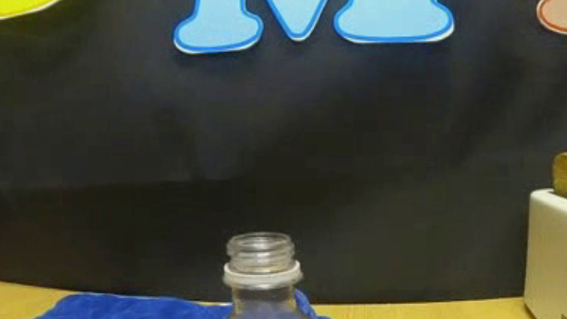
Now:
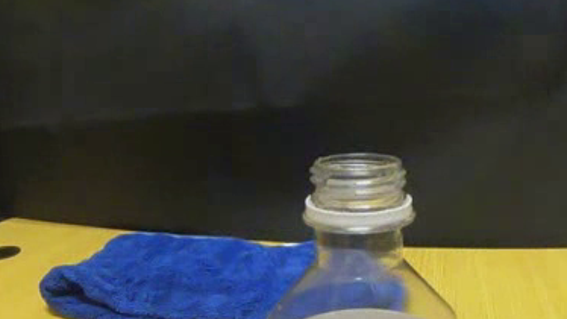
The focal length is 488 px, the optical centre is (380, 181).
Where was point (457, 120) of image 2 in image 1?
[373, 187]
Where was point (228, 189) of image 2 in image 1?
[167, 252]
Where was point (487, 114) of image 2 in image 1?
[401, 180]
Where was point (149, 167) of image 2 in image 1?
[93, 232]
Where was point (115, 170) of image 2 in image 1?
[62, 234]
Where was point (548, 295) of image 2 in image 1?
out of view
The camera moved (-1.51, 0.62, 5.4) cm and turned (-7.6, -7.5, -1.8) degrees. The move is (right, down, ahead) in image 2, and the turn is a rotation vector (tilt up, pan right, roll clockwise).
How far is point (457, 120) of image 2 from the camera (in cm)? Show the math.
In image 1: (373, 187)
Lens distortion: too large to triangulate
Depth: about 53.5 cm
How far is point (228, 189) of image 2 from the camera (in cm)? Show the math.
In image 1: (167, 252)
Lens distortion: too large to triangulate
Depth: about 59.2 cm
